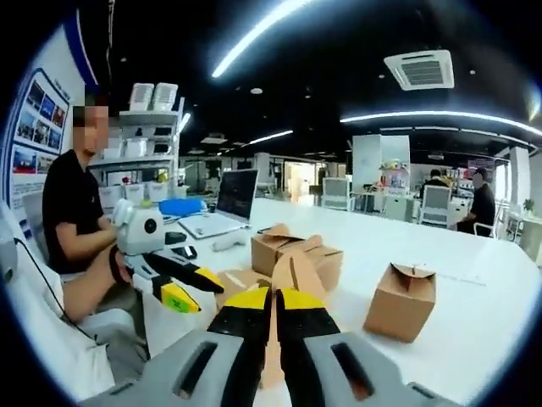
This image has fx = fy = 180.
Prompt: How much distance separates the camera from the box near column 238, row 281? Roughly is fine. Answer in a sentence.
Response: I'd estimate 231 mm.

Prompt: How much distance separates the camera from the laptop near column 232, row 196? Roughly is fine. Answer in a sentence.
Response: I'd estimate 888 mm.

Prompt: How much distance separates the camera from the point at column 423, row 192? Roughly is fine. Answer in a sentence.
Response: I'd estimate 1820 mm.

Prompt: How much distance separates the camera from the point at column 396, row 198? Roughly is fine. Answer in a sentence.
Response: I'd estimate 2513 mm.

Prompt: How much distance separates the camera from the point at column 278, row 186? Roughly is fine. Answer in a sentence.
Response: I'd estimate 5557 mm.

